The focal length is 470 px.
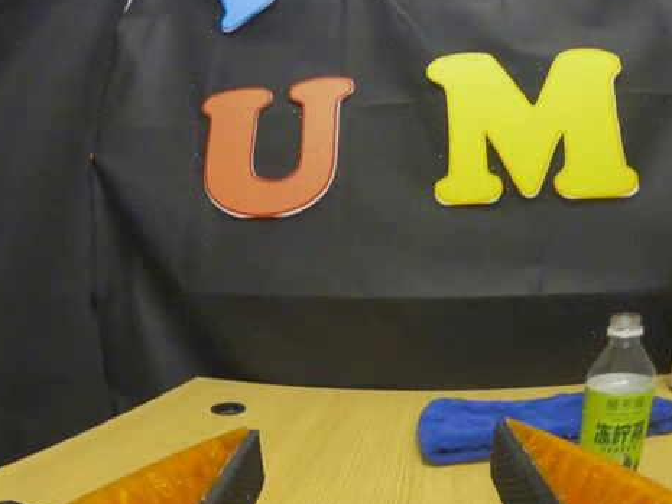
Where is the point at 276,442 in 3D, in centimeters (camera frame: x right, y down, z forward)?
(-8.0, 27.6, 54.2)

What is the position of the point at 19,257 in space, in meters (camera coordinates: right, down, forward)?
(-0.621, 0.016, 0.750)

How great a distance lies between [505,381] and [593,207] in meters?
0.347

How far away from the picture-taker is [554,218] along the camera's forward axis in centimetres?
65.8

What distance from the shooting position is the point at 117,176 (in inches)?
34.54

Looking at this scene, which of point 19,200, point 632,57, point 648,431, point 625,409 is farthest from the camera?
point 19,200

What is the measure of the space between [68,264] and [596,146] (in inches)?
39.86

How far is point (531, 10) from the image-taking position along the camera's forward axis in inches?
26.46

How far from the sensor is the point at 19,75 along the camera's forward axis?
72.6cm

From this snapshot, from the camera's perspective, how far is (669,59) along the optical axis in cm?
58.5

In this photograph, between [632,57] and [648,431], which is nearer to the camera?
[648,431]

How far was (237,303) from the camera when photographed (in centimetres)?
80.4

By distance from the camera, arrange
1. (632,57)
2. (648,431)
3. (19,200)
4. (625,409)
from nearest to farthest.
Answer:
(625,409) → (648,431) → (632,57) → (19,200)

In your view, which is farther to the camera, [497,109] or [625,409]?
[497,109]

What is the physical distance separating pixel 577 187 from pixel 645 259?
0.565 ft

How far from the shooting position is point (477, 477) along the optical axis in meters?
0.418

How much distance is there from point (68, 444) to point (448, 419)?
0.495 m

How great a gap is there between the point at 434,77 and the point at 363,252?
36.0cm

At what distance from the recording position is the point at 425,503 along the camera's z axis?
378 mm

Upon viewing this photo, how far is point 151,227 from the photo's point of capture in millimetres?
859

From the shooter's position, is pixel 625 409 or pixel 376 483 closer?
pixel 625 409

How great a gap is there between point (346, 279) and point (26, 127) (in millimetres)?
732

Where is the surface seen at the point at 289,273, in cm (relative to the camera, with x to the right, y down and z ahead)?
(-7.9, 4.2, 78.1)
